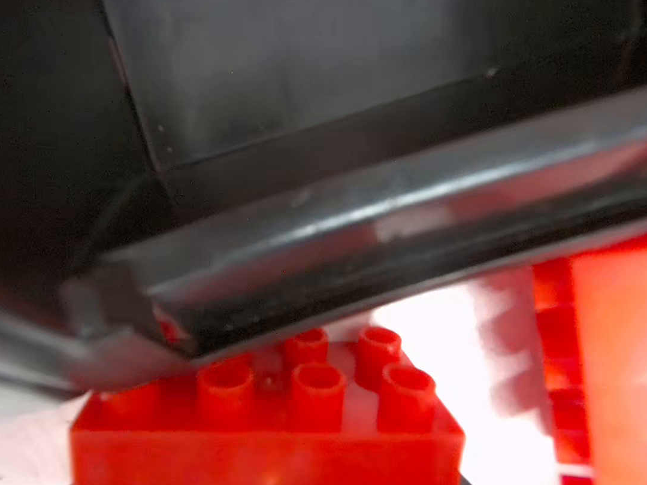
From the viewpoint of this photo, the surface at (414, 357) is 10 centimeters away.
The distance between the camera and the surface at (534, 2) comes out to 8 centimeters.
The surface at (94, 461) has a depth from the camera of 6 centimeters.
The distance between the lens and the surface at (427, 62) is 8 centimeters.
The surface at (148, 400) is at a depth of 6 centimeters.
